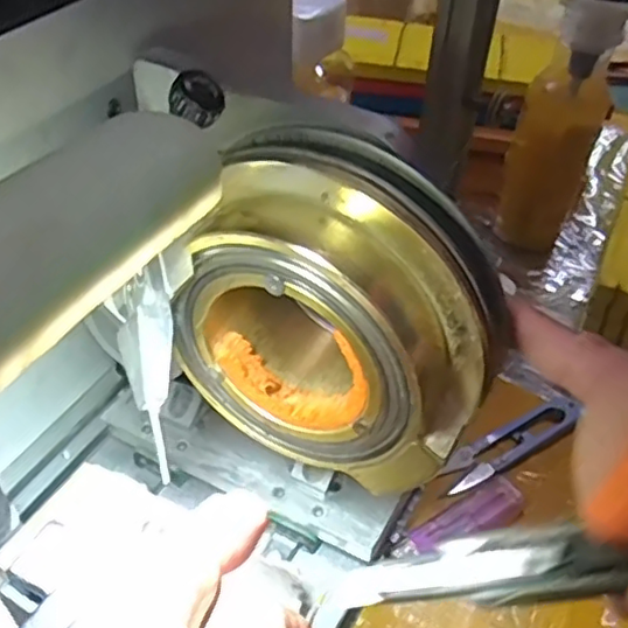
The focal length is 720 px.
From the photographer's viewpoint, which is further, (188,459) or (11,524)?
(188,459)

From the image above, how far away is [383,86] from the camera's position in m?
0.569

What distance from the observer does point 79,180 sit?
111 millimetres

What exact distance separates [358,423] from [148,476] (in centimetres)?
14.9

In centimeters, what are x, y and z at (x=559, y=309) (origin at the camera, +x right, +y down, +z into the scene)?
(16.6, -0.3, 48.3)

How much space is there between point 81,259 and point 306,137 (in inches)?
5.28

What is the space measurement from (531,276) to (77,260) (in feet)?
1.512

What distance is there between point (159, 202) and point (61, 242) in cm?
2.2

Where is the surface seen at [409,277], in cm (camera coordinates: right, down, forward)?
(2.8, -1.1, 21.2)

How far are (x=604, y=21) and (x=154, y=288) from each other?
35.8 cm

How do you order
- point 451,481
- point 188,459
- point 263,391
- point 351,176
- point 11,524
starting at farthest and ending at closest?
point 451,481 > point 188,459 > point 11,524 > point 263,391 > point 351,176

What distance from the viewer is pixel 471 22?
35.5cm

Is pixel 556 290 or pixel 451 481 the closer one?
pixel 451 481

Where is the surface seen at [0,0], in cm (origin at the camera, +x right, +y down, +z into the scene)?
(-8.7, -8.6, 20.8)

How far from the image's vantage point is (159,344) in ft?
0.676

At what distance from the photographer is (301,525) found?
0.312 metres

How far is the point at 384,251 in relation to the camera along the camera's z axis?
0.210m

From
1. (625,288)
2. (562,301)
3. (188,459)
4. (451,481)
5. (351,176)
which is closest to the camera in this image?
(351,176)

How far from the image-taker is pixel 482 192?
602mm

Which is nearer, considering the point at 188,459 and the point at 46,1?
the point at 46,1

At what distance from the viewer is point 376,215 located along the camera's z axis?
0.674 feet

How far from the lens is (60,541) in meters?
0.211
